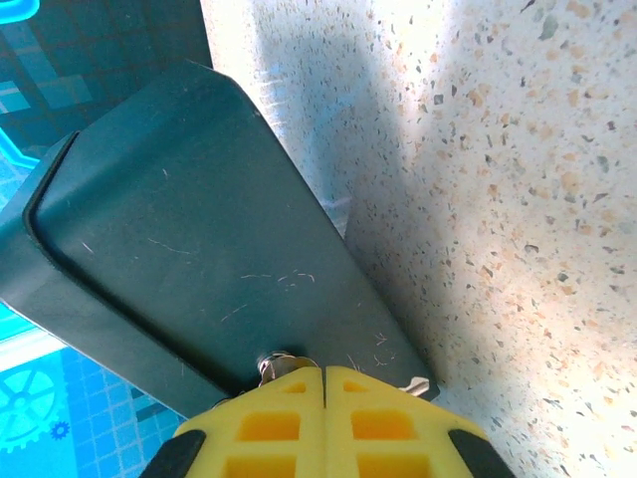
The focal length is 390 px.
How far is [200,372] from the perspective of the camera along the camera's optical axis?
11.9 cm

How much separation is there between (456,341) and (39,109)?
1.659ft

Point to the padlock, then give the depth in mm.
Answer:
(272, 364), 124 mm

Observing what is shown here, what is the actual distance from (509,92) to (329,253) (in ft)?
0.210

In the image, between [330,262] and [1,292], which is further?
[330,262]

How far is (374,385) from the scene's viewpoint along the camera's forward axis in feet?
0.260

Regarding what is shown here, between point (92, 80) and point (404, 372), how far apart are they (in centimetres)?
46.8

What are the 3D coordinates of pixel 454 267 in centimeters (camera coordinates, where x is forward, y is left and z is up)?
(14.3, -4.9, -0.9)

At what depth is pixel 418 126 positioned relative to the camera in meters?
0.134

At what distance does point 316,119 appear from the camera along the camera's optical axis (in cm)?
21.8

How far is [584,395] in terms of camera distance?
0.347ft

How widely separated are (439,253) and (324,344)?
5.5 centimetres

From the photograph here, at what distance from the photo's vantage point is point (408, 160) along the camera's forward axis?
5.77 inches

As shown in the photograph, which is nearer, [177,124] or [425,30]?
[177,124]

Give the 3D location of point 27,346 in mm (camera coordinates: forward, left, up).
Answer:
(728, 553, -195)

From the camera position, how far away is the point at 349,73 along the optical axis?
0.165 m

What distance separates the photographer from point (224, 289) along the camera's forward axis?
0.111m

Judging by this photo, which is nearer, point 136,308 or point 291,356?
point 136,308
